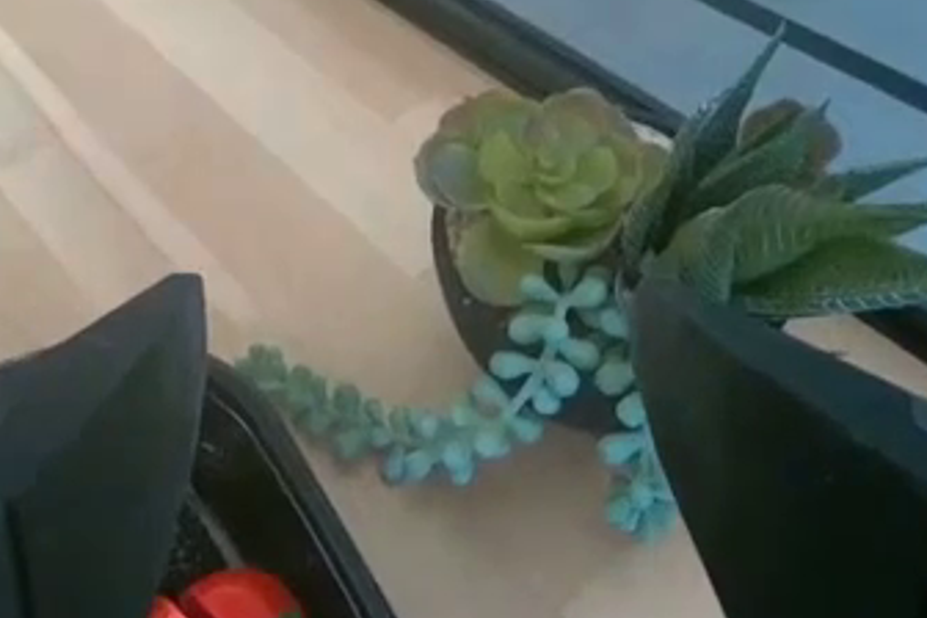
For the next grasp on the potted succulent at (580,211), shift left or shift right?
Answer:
Looks like right.
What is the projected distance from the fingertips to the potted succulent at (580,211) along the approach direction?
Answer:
Roughly 12.3 centimeters ahead of the tips.
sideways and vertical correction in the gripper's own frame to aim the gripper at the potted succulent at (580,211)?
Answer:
It's 5.2 centimeters to the right and 3.4 centimeters down.
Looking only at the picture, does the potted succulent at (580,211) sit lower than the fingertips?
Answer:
No.
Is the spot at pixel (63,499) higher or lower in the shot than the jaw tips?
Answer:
In the shot, the spot at pixel (63,499) appears lower than the jaw tips.
